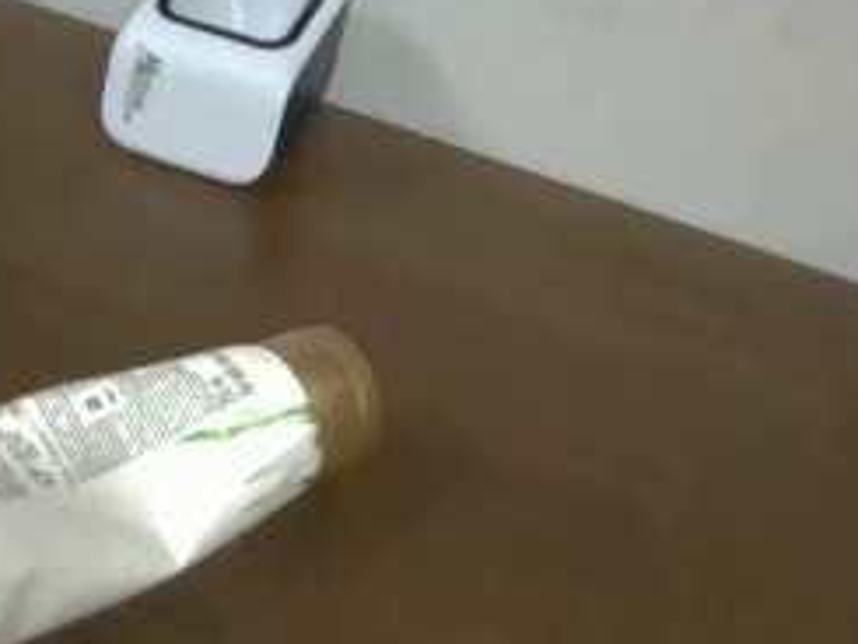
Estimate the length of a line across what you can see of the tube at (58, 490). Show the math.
Actual span ~ 6.0 cm
Endpoints: (21, 402), (105, 602)
Apparent span = sqrt((105 - 21)**2 + (602 - 402)**2) = 217 px
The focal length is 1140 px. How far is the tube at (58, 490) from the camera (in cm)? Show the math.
Depth = focal length * actual span / apparent span = 1140 * 6.0 / 217 = 31.5 cm
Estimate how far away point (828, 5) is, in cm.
55.7
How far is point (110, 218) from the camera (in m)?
0.503
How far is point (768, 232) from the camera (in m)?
0.612
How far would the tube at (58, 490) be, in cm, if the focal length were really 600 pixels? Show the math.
Depth = focal length * actual span / apparent span = 600 * 6.0 / 217 = 16.6 cm
